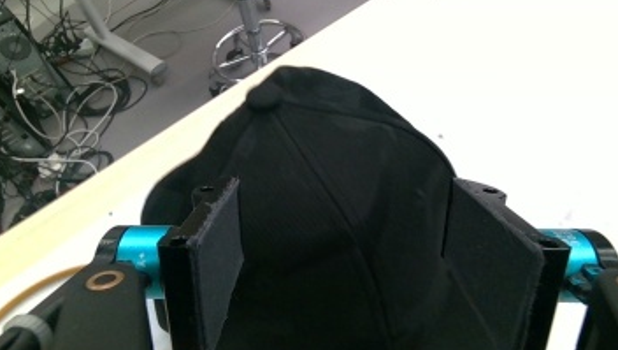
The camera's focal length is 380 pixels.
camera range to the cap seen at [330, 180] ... 14.9 cm
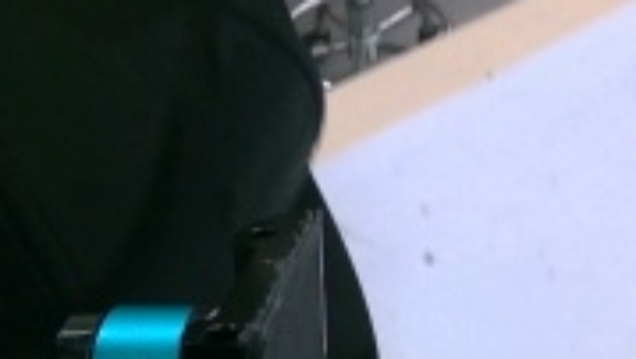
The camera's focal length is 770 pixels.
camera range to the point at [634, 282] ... 34.1 cm
